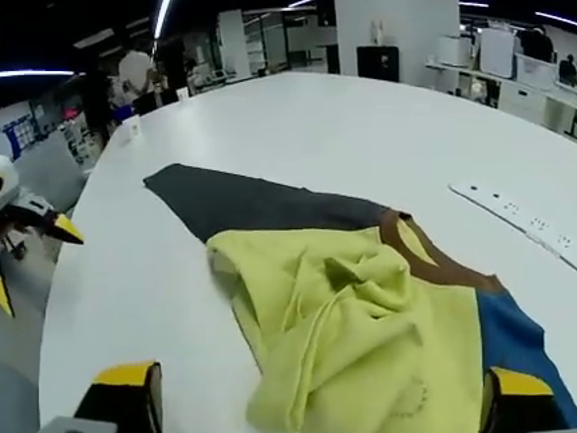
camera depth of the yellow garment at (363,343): 13.6 centimeters
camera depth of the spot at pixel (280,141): 54.8 centimeters
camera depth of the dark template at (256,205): 35.9 centimeters
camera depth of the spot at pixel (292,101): 86.1 centimeters
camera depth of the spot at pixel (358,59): 227.6 centimeters
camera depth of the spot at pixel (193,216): 36.1 centimeters
